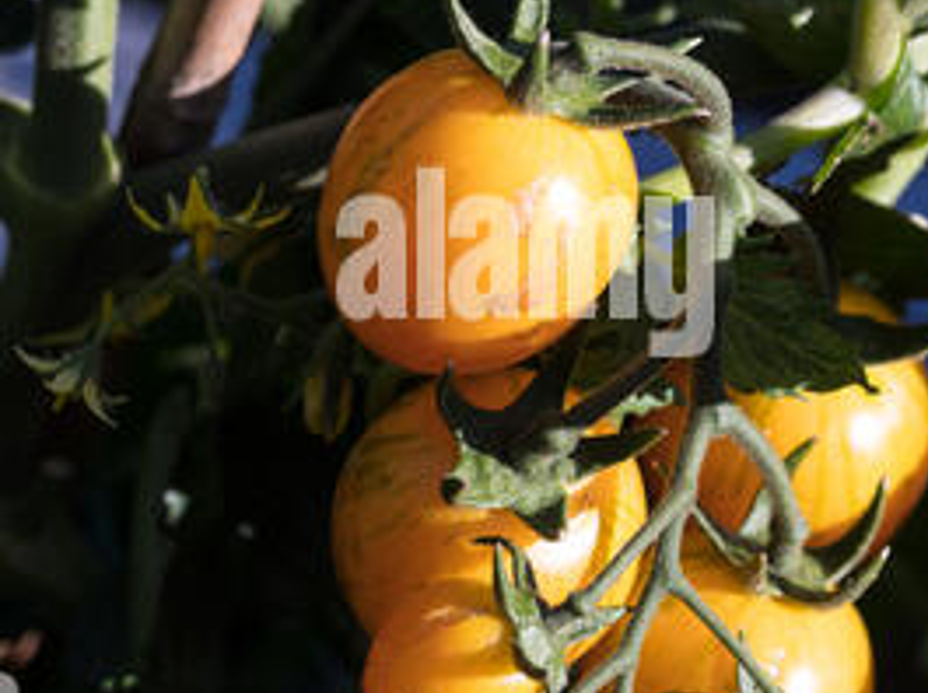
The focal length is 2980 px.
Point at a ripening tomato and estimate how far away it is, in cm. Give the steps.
Pixel: (471, 218)
Edge pixels: (320, 239), (635, 197)
Size in the image = sqrt((635 - 320)^2 + (239 - 197)^2) = 318 px
Actual size ≈ 3.8 cm
Distance = focal length * actual size / size in the image = 2980 * 3.8 / 318 = 35.6 cm
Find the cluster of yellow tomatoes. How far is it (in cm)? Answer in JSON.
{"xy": [446, 565], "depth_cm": 37.4}
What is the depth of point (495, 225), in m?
0.352
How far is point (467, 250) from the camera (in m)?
0.355
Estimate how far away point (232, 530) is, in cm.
47.4
